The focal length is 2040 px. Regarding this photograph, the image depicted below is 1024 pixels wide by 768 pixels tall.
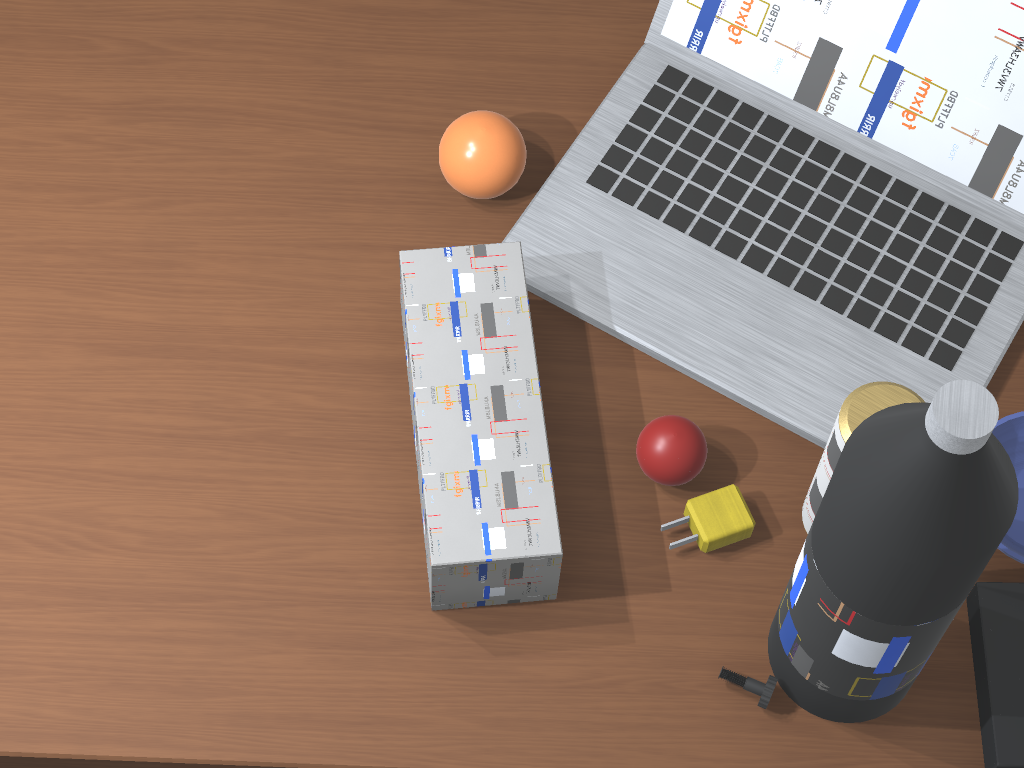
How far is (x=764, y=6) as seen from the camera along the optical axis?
1.332 meters

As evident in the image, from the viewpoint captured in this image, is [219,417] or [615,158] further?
[615,158]

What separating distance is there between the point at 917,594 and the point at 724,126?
44.9 cm

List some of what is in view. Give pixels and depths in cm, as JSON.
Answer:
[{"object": "plug", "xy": [715, 519], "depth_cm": 120.9}, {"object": "ball", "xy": [671, 450], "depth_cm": 120.5}]

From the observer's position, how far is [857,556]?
3.257 feet

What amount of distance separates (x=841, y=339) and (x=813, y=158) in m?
0.136

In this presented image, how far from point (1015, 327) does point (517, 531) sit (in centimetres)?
36.4

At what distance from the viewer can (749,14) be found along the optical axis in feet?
4.392

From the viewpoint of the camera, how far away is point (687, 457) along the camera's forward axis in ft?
3.959

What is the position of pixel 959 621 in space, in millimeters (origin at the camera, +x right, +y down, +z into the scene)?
(264, 140, 1204)

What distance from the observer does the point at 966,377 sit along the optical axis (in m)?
1.268

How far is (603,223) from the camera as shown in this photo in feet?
4.301

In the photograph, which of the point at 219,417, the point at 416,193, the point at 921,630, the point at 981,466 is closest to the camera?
the point at 981,466

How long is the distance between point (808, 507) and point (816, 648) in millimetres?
126

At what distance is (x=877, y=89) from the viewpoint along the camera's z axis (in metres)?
1.322

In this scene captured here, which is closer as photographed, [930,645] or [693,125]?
[930,645]

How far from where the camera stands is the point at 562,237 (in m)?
1.305

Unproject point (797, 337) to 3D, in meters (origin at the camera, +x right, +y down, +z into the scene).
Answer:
(0.179, -0.029, 1.277)
